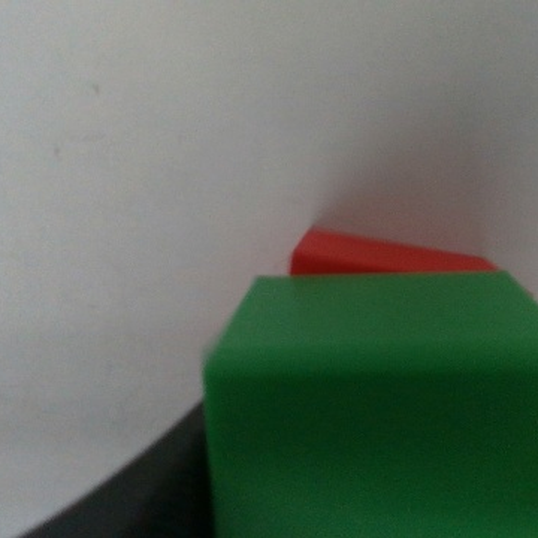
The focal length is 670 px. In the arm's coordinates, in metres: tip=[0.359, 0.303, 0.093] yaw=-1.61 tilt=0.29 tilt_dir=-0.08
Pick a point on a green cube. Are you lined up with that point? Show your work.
Green cube: pixel (389, 404)
Going straight down, the gripper lands at: (384, 454)
Gap right in the picture: about -0.001 m
Gap up in the picture: about 0.018 m
Picture right, in the arm's axes = (cos(yaw), sin(yaw)) = (cos(-1.61), sin(-1.61)) = (-0.039, -0.999)
Picture up, in the arm's axes = (-sin(yaw), cos(yaw)) = (0.999, -0.039)
Move = gap right * picture right + gap up * picture up = -0.001 * (-0.039, -0.999) + 0.018 * (0.999, -0.039) = (0.018, 0.000) m
Target = tip + move = (0.359, 0.303) + (0.018, 0.000) = (0.377, 0.303) m
Length of the move = sqrt(0.018^2 + 0.000^2) = 0.018 m
Lined up (within 0.02 m)? 0.018 < 0.02, so yes
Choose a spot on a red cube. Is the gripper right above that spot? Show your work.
Red cube: pixel (383, 256)
Going straight down, the gripper lands at: (384, 454)
Gap right in the picture: about 0.003 m
Gap up in the picture: about 0.033 m
Picture right, in the arm's axes = (cos(yaw), sin(yaw)) = (cos(-1.61), sin(-1.61)) = (-0.039, -0.999)
Picture up, in the arm's axes = (-sin(yaw), cos(yaw)) = (0.999, -0.039)
Move = gap right * picture right + gap up * picture up = 0.003 * (-0.039, -0.999) + 0.033 * (0.999, -0.039) = (0.033, -0.004) m
Target = tip + move = (0.359, 0.303) + (0.033, -0.004) = (0.392, 0.299) m
Length of the move = sqrt(0.033^2 + (-0.004)^2) = 0.033 m
Lined up (within 0.02 m)? 0.033 >= 0.02, so no
